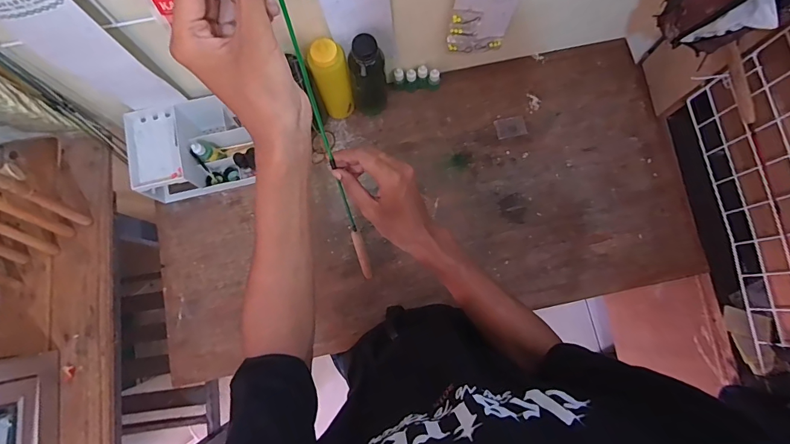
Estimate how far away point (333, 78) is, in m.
0.716
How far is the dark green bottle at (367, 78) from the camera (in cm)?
74.2
